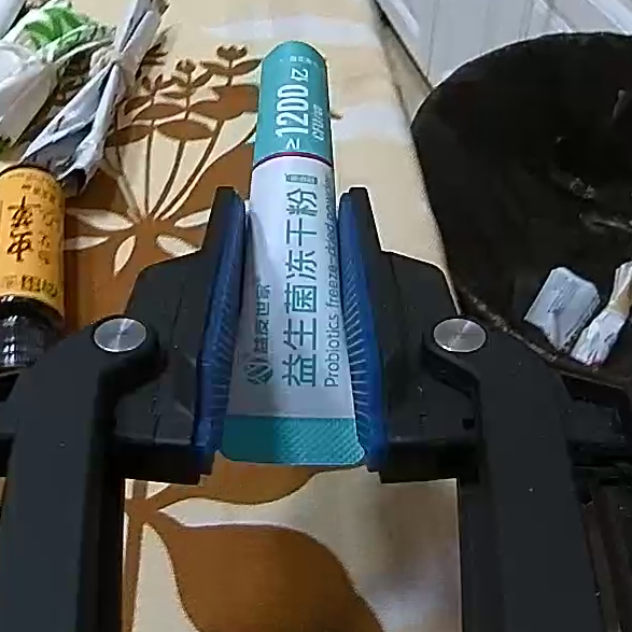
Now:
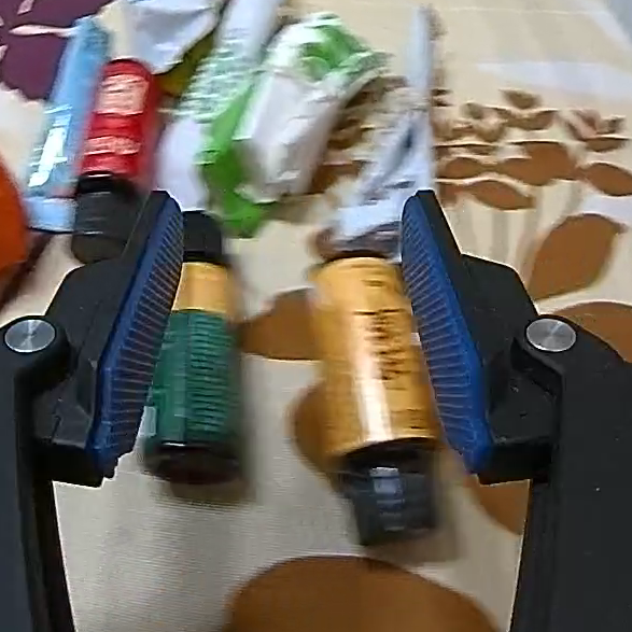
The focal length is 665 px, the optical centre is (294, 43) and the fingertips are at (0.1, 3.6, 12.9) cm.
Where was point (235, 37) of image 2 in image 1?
out of view
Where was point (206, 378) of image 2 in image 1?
out of view
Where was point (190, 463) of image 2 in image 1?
out of view
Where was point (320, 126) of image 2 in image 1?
[32, 84]
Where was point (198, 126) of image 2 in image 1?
out of view
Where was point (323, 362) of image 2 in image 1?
out of view
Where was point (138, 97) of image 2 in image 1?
out of view
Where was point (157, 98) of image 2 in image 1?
out of view
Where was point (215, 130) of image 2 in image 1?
out of view
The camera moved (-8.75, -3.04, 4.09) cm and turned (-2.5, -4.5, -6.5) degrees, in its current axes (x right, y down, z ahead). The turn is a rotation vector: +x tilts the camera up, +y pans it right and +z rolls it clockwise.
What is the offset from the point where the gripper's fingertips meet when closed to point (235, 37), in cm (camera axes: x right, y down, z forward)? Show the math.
Same point in image 1: out of view, so can't triangulate
Estimated depth ≈ 22.3 cm
Right of the camera = (x − centre x) × depth / focal length = (235 − 294) × 22.3 / 665 = -2.0 cm
Down from the camera = (y − centre y) × depth / focal length = (37 − 43) × 22.3 / 665 = -0.2 cm
Offset = (right, down, depth) − fingertips = (-2.0, -0.2, 22.3) − (0.1, 3.6, 12.9) = (-2.1, -3.8, 9.4) cm
Between the fingers? no
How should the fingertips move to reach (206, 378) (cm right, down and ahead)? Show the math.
Same point in image 1: out of view, so can't triangulate
Estimated depth ≈ 12.9 cm
Right of the camera ≈ -1.9 cm
Down from the camera ≈ 7.2 cm
Offset = (right, down, depth) − fingertips = (-1.9, 7.2, 12.9) − (0.1, 3.6, 12.9) = (-2.0, 3.6, 0.0) cm
Between the fingers? no
